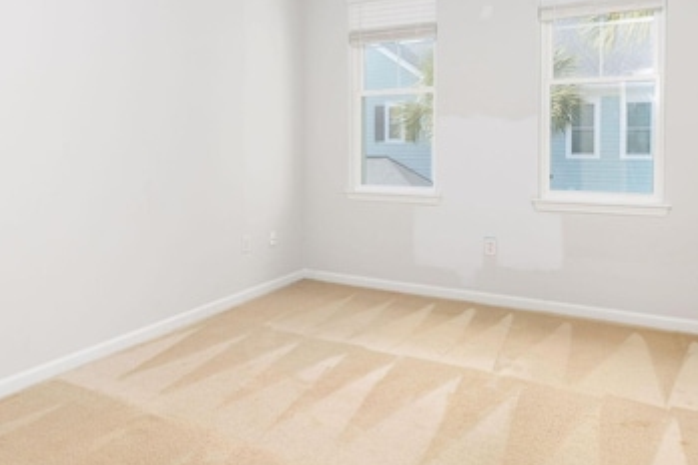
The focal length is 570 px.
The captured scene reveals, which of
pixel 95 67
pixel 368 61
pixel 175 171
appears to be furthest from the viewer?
pixel 368 61

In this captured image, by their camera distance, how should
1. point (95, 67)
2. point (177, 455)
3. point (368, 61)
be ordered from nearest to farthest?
point (177, 455) < point (95, 67) < point (368, 61)

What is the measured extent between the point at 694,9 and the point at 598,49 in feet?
1.90

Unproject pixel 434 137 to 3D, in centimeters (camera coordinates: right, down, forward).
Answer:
(64, -72, 414)

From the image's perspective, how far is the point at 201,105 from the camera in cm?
367

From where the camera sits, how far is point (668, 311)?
3531mm

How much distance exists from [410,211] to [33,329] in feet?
8.31

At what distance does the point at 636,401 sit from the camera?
2.63 m

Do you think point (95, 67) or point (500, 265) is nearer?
point (95, 67)

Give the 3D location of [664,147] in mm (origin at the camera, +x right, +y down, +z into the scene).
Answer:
(1948, -534, 3392)

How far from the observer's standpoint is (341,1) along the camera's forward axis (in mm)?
4358

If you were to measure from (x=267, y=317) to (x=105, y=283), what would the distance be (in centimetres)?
106

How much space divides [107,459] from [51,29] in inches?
78.0

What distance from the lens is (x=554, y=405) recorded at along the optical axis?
2612mm

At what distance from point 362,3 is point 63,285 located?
2.89 m

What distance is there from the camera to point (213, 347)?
334 centimetres

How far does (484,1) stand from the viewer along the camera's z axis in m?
3.79

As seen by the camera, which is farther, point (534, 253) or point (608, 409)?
point (534, 253)

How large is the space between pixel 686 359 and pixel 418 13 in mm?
2825

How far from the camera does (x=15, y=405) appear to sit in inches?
106

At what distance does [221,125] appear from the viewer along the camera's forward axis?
3.85m

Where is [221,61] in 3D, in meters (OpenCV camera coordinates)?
(-0.86, -1.18, 3.78)

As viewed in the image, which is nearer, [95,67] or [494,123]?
[95,67]
